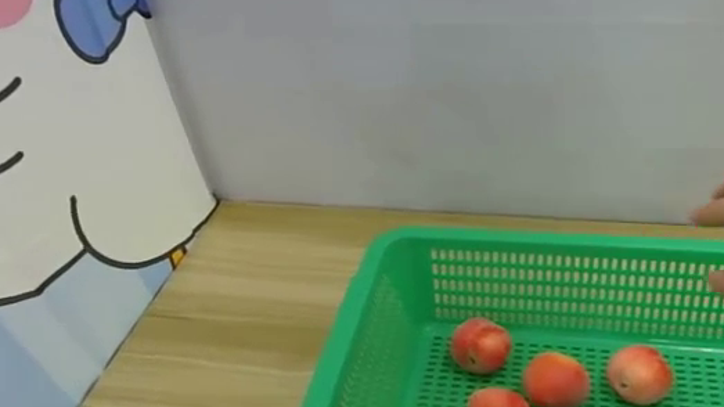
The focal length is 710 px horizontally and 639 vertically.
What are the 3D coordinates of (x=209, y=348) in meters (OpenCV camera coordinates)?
(-0.135, 0.145, 0.650)

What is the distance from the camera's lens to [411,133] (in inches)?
28.87

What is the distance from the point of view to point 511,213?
0.759 meters

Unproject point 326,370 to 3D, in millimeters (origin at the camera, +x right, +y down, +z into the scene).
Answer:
(-24, 128, 492)

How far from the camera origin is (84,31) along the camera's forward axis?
0.614 metres

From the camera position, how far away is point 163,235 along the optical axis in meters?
0.730

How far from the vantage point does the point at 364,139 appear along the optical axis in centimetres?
75.3

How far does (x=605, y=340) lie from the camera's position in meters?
0.586

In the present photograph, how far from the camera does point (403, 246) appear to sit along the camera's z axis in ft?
1.899

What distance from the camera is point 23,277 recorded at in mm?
568

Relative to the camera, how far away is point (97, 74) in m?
0.634
